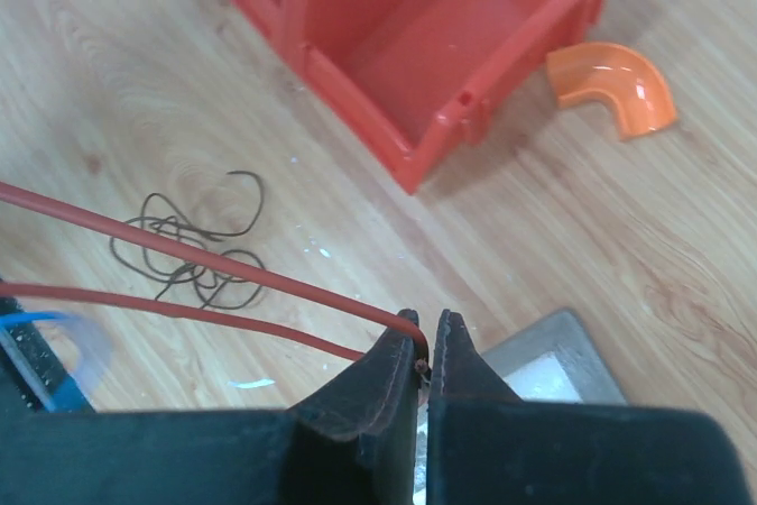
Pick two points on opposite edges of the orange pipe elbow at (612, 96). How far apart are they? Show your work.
True size ≈ 6.2 cm
Edge pixels: (595, 43), (627, 138)
Size in pixels = √((627 − 595)² + (138 − 43)²) = 100 px
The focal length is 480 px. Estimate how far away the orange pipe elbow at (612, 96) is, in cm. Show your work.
Depth = focal length × true size / size in pixels = 480 × 6.2 / 100 = 29.8 cm
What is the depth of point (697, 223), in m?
0.303
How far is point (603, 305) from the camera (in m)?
0.309
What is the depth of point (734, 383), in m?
0.296
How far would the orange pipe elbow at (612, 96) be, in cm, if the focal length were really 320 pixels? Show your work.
Depth = focal length × true size / size in pixels = 320 × 6.2 / 100 = 19.8 cm
